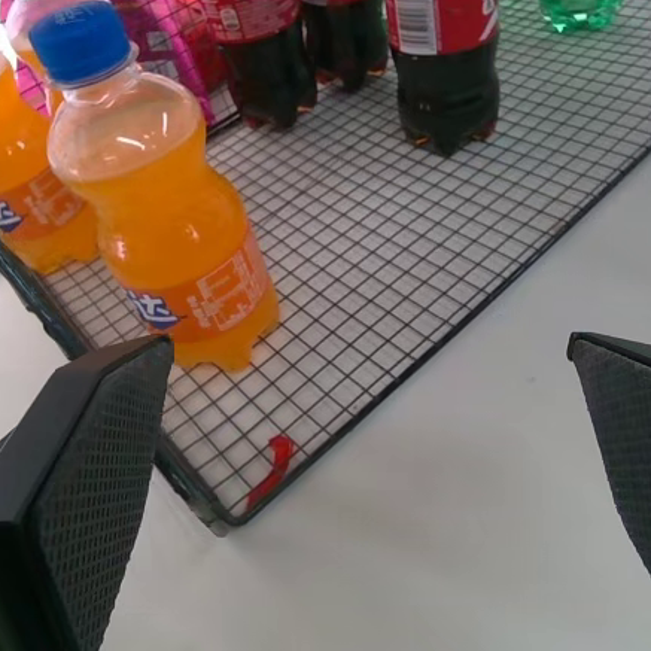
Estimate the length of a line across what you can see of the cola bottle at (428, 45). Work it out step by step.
Real size: about 5.5 cm
Endpoints: (391, 45), (495, 45)
Size in pixels = 495 - 391 = 104 px
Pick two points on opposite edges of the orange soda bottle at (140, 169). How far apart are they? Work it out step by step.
Real size: about 15.4 cm
Endpoints: (69, 9), (228, 368)
Size in pixels = sqrt((228 - 69)^2 + (368 - 9)^2) = 393 px
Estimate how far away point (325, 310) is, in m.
0.289
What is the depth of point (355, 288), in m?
0.295
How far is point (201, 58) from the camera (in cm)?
43.2
